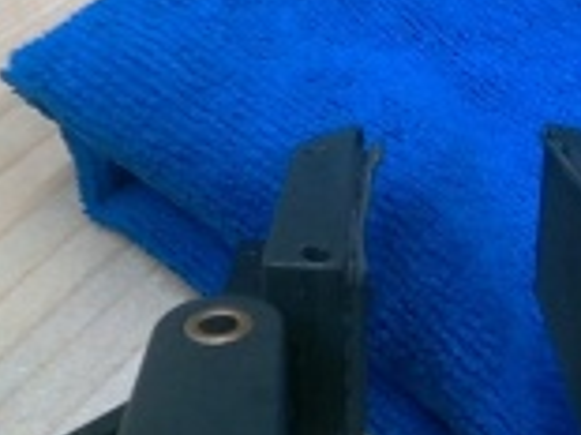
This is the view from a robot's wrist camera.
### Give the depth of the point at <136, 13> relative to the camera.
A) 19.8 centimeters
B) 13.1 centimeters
B

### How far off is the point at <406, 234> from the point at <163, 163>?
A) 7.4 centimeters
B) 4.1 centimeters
B

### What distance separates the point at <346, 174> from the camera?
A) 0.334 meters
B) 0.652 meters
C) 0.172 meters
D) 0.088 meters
D

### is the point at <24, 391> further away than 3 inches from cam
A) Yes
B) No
A

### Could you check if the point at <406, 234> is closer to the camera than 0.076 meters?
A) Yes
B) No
B

